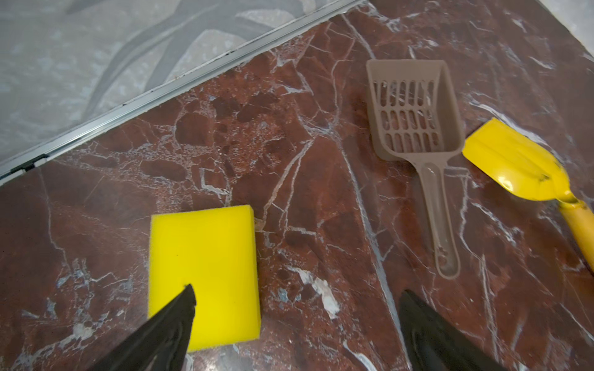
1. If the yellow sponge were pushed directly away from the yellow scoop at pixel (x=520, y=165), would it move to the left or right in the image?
left
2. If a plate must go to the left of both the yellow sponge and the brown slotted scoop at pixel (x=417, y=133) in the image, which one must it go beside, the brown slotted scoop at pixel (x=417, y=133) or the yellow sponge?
the yellow sponge
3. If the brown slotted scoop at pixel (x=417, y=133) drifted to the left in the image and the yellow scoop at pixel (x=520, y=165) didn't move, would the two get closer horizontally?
no
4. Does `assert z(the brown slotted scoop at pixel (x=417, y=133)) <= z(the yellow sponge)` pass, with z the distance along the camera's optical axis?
no
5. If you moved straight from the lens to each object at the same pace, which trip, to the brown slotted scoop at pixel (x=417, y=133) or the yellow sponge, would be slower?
the brown slotted scoop
